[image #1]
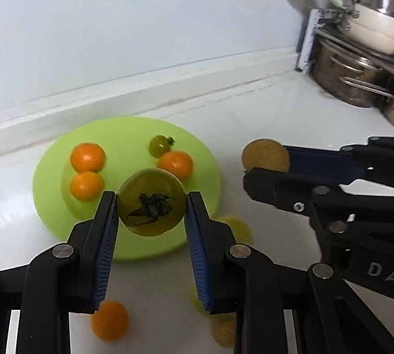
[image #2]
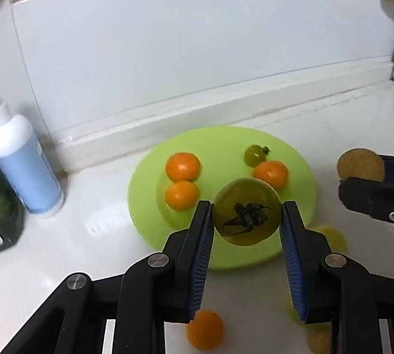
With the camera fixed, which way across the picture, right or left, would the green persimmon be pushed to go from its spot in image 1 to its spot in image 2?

right

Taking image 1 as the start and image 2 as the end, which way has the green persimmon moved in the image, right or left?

right

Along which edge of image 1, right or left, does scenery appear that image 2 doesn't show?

right

